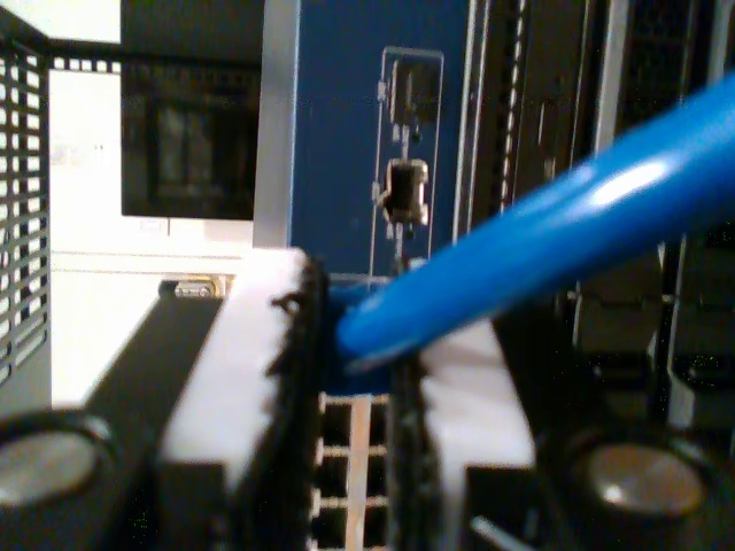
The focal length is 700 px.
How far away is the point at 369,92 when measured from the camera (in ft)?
0.588

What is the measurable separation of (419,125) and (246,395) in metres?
0.125

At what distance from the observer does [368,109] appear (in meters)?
0.180

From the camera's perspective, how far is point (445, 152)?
0.186 meters

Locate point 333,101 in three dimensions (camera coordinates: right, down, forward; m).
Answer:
(-0.011, -0.044, 0.178)

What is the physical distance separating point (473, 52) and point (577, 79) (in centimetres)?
2.7

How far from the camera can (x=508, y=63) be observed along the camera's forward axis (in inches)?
6.94

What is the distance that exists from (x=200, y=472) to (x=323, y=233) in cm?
12.4

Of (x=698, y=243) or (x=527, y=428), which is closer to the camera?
(x=527, y=428)

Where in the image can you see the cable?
[541, 241]

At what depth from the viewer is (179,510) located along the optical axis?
0.058m

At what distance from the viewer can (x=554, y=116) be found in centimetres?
18.0

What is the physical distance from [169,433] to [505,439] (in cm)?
3.2

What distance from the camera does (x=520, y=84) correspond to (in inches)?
6.97

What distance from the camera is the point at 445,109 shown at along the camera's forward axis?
18.4 centimetres

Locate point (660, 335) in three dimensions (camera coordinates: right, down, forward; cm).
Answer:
(7.8, 1.7, 19.3)

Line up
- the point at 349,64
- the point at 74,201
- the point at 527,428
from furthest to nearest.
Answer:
1. the point at 74,201
2. the point at 349,64
3. the point at 527,428

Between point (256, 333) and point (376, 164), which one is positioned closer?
point (256, 333)
